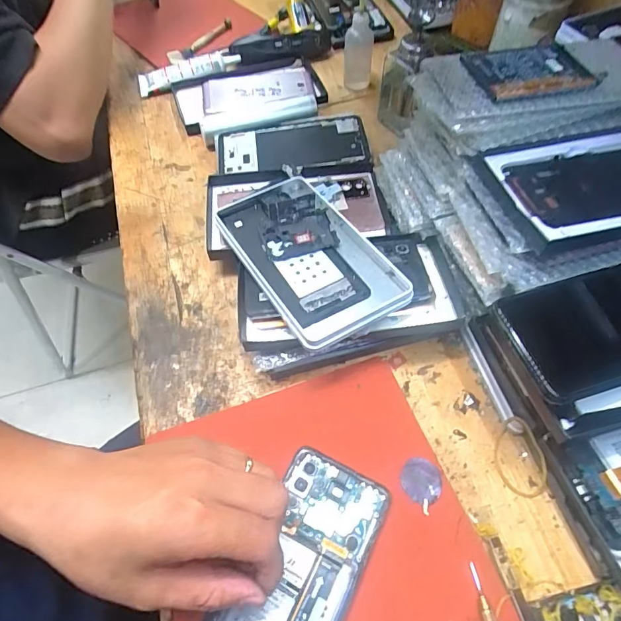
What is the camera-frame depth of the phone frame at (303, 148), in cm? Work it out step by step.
Edge pixels: (216, 152), (366, 137)
Physical size across the line of sight ≈ 16.7 cm
Size in the image = √((366 − 216)² + (152 − 137)²) = 151 px
Focal length ≈ 420 px
Depth = focal length × physical size ÷ size in the image = 420 × 16.7 ÷ 151 = 46.5 cm
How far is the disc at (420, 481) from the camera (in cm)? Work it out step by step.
Edge pixels: (420, 457), (420, 506)
Physical size across the line of sight ≈ 3.5 cm
Size in the image = 506 − 457 = 49 px
Depth = focal length × physical size ÷ size in the image = 420 × 3.5 ÷ 49 = 30.0 cm
